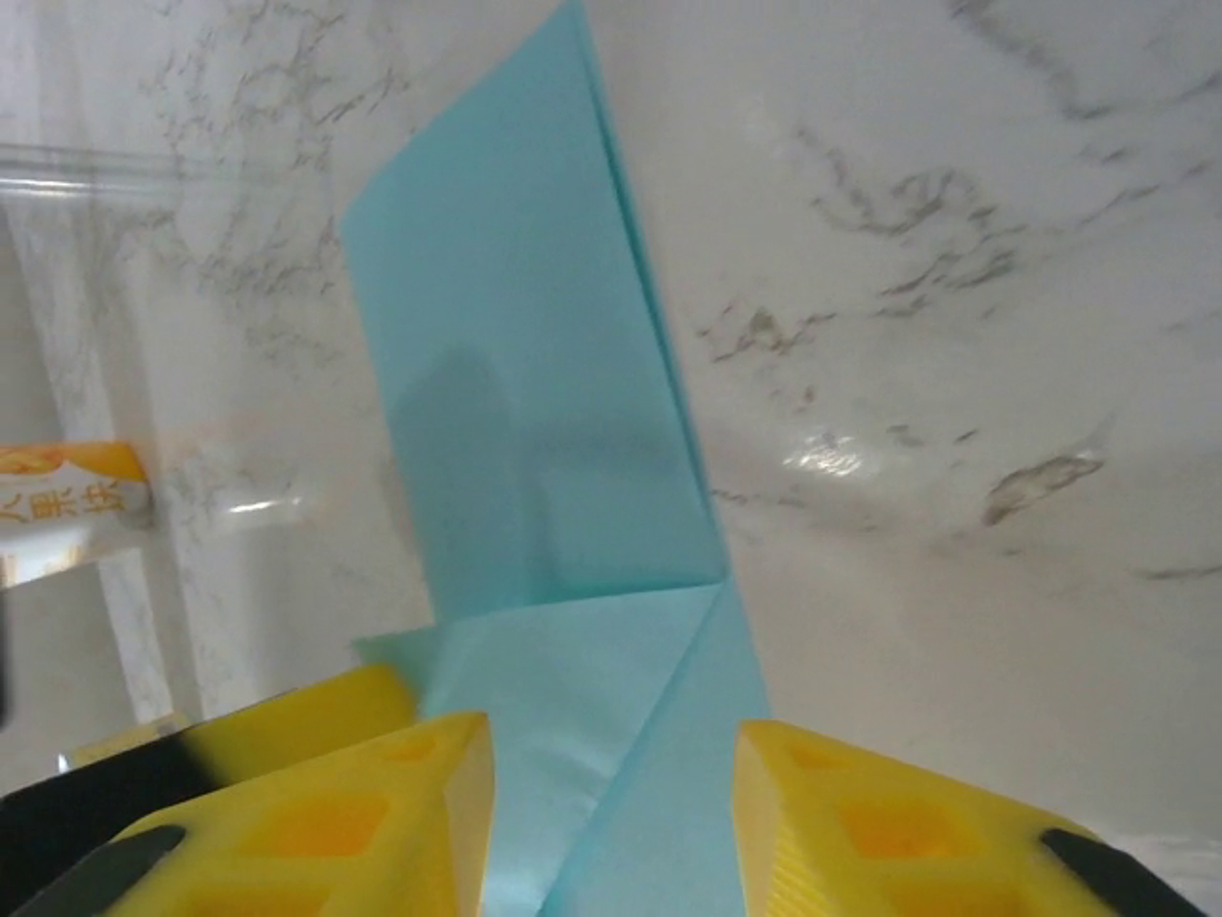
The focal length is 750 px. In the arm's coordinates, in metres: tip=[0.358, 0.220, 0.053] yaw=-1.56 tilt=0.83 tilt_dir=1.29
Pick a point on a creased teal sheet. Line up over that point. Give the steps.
Creased teal sheet: at (592, 625)
Going straight down, the gripper lands at: (797, 653)
Error right in the picture ≈ -0.048 m
Error up in the picture ≈ -0.010 m (measured parallel to the ground, though from here the point appears above the landing spot)
Picture right, in the arm's axes = (cos(yaw), sin(yaw)) = (cos(-1.56), sin(-1.56)) = (0.011, -1.000)
Picture up, in the arm's axes = (-sin(yaw), cos(yaw)) = (1.000, 0.011)
Move = error right * picture right + error up * picture up = -0.048 * (0.011, -1.000) + (-0.010) * (1.000, 0.011) = (-0.011, 0.048) m
Goal = tip + move = (0.358, 0.220) + (-0.011, 0.048) = (0.347, 0.268) m
Length of the move = sqrt((-0.011)^2 + 0.048^2) = 0.049 m
Lined up before moving (within 0.02 m)? 0.049 >= 0.02, so no
